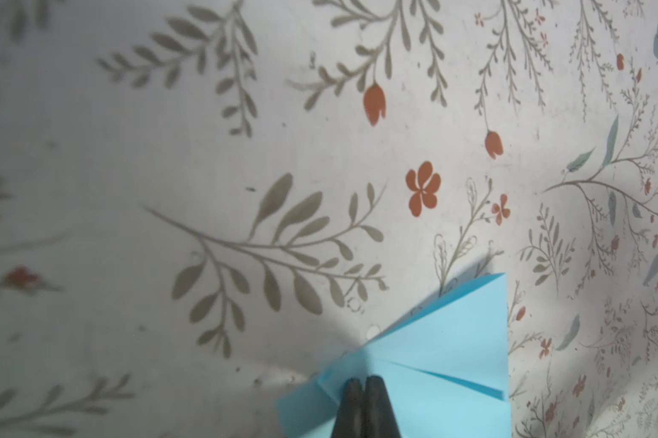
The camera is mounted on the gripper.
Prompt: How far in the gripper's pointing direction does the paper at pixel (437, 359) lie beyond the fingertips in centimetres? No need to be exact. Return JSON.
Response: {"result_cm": 2}

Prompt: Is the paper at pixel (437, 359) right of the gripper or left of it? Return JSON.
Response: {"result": "right"}

